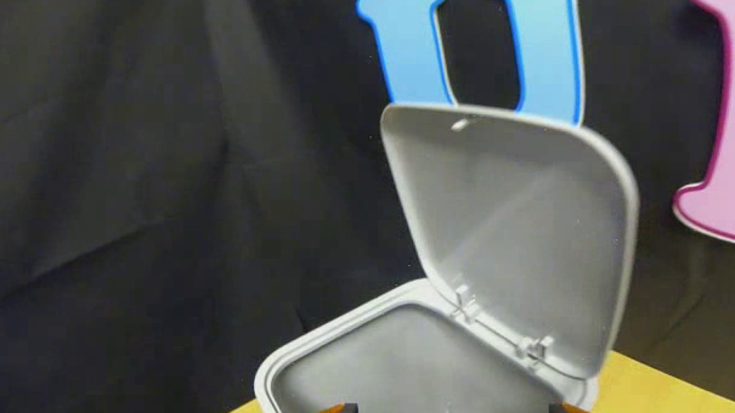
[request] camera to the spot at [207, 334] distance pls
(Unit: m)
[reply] 0.882 m
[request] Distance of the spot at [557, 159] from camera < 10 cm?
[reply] nope
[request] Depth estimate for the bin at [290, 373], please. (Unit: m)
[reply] 0.311 m
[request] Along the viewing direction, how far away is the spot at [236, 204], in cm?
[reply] 82.5 cm
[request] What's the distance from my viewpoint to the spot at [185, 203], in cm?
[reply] 76.8 cm
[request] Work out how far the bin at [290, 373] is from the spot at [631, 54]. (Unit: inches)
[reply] 18.4 in
